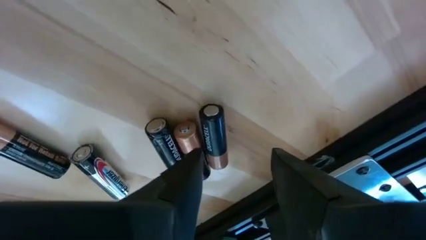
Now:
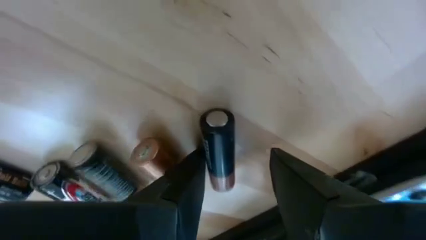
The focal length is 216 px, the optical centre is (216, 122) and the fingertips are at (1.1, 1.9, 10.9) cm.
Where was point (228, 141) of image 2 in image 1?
[220, 127]
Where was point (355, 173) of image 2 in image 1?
[321, 157]
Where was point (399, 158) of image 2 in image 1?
[349, 143]
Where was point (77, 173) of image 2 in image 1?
[106, 153]
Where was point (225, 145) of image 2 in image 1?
[218, 131]
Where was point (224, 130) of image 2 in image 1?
[217, 119]
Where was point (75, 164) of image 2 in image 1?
[103, 145]
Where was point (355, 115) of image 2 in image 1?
[315, 109]
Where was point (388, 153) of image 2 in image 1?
[342, 140]
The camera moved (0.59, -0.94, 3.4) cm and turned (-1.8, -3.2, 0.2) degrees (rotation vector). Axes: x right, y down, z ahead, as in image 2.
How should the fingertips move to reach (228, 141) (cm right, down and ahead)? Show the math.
In image 1: (220, 127)
Lens distortion: small
Corrected for the turn = (220, 127) rotated by (1.8, 3.2, -0.2) degrees = (232, 120)
Disparity in y = 120 - 141 = -21 px
Pixels from centre = 120 - 122 = -2 px
Depth = (focal length * move down - pixels from centre * move ahead) / disparity = (216 * (-0.94) - (-2) * 3.4) / (-21) = (-203.04 - (-6.8)) / (-21) = -196.24 / (-21) = 9.3 cm
Right of the camera = (x - centre x) * depth / focal length = (228 - 216) * 9.3 / 216 = 0.5 cm
Down from the camera = (y - centre y) * depth / focal length = (141 - 122) * 9.3 / 216 = 0.8 cm
Offset = (right, down, depth) - fingertips = (0.5, 0.8, 9.3) - (1.1, 1.9, 10.9) = (-0.6, -1.1, -1.6) cm
Between the fingers? maybe
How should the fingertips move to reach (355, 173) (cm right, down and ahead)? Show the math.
In image 1: (321, 157)
Lens distortion: small
Corrected for the turn = (321, 157) rotated by (1.8, 3.2, -0.2) degrees = (336, 151)
Disparity in y = 151 - 173 = -22 px
Pixels from centre = 151 - 122 = 29 px
Depth = (focal length * move down - pixels from centre * move ahead) / disparity = (216 * (-0.94) - 29 * 3.4) / (-22) = (-203.04 - 98.6) / (-22) = -301.64 / (-22) = 13.7 cm
Right of the camera: about 9.0 cm
Down from the camera: about 3.2 cm
Offset = (right, down, depth) - fingertips = (9.0, 3.2, 13.7) - (1.1, 1.9, 10.9) = (7.9, 1.3, 2.8) cm
Between the fingers? no
